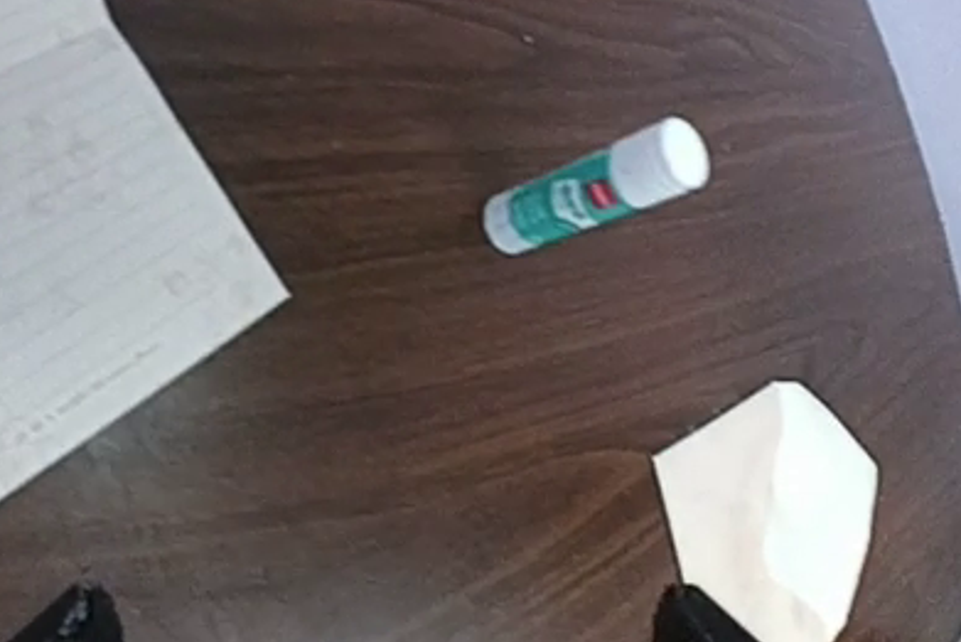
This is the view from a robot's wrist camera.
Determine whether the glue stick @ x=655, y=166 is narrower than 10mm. no
